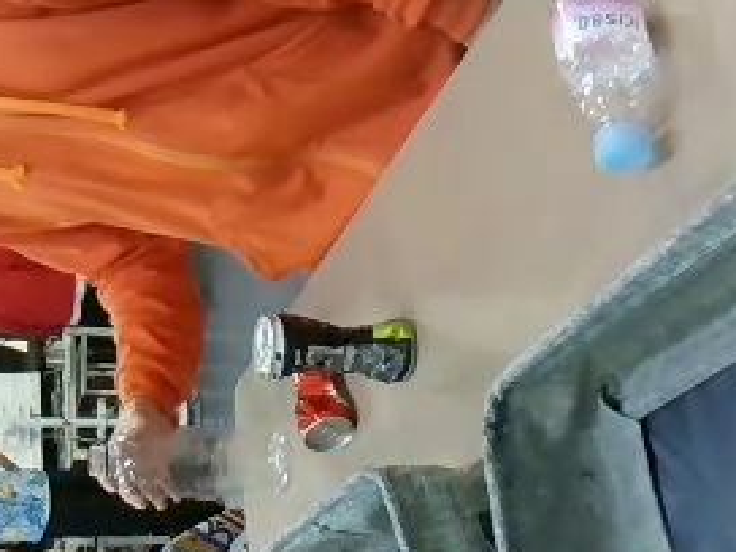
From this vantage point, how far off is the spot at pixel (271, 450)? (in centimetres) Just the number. 117.6
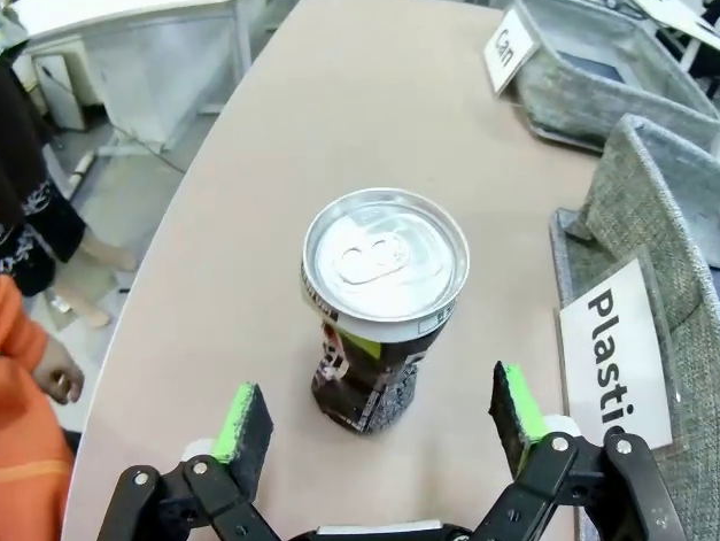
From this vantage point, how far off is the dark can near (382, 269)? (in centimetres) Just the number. 12.8
